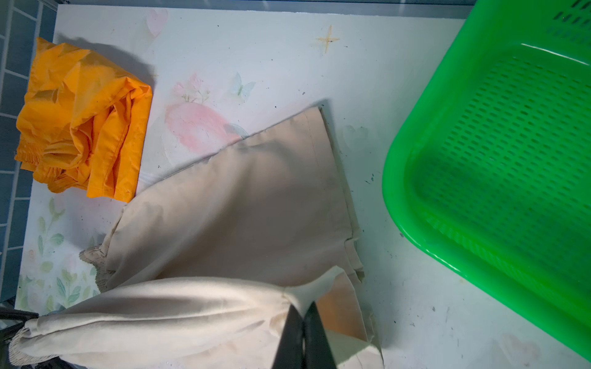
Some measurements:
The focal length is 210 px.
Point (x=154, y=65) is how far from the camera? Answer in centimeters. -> about 39.1 centimeters
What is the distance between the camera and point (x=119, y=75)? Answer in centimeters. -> about 36.2 centimeters
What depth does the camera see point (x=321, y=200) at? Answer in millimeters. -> about 299 millimeters
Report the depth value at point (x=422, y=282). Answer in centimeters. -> about 26.1 centimeters
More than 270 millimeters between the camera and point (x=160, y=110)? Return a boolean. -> true
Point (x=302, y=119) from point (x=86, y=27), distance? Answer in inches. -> about 21.0 inches
